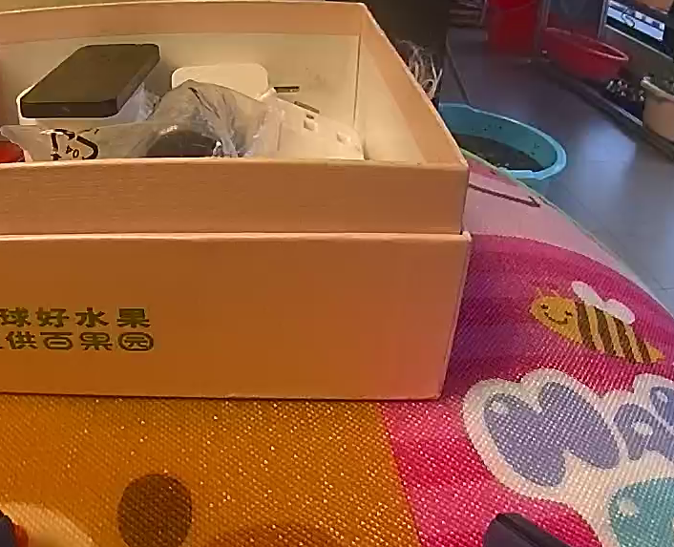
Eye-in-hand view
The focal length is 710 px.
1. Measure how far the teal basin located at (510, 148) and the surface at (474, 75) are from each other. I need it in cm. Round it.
Approx. 98 cm.
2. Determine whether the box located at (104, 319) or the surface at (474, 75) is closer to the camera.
The box located at (104, 319).
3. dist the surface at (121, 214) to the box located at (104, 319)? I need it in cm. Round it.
Approx. 3 cm.
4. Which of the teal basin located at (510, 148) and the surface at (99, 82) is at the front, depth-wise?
The surface at (99, 82).
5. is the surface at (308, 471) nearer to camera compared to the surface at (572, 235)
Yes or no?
Yes.
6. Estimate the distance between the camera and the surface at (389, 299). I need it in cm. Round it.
Approx. 17 cm.
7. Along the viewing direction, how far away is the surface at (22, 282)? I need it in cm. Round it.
Approx. 16 cm.
